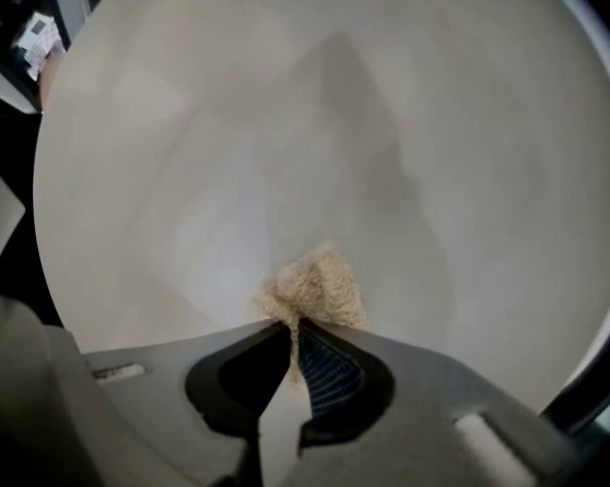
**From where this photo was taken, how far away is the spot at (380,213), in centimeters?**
I'd estimate 13.0 cm.

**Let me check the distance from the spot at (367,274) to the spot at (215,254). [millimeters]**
124 mm

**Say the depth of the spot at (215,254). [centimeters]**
It's about 12.0 cm away.

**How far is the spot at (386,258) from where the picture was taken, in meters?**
It's about 0.133 m away.

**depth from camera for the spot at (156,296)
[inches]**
Looks like 4.6 in.

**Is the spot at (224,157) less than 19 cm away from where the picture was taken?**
Yes.

